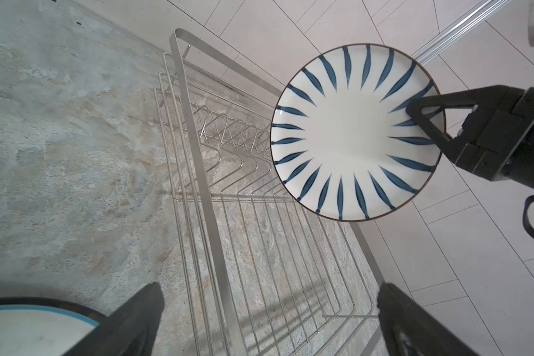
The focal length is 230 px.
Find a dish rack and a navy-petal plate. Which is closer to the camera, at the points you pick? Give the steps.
Dish rack: at (284, 297), depth: about 35.4 cm
Navy-petal plate: at (354, 157), depth: about 28.2 cm
Compare the depths: 28.2 < 35.4
Closer to the camera: navy-petal plate
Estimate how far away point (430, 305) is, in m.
0.62
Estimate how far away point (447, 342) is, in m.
0.06
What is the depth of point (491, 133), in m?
0.17
